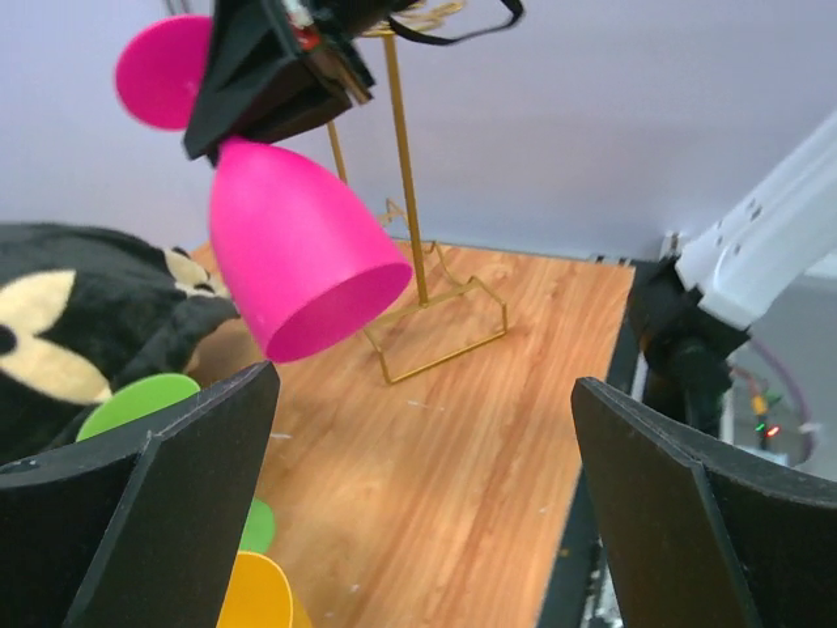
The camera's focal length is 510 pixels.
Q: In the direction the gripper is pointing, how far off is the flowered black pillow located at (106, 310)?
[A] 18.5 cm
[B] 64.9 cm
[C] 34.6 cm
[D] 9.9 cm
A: A
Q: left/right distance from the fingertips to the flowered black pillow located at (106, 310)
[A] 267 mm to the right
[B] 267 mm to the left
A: B
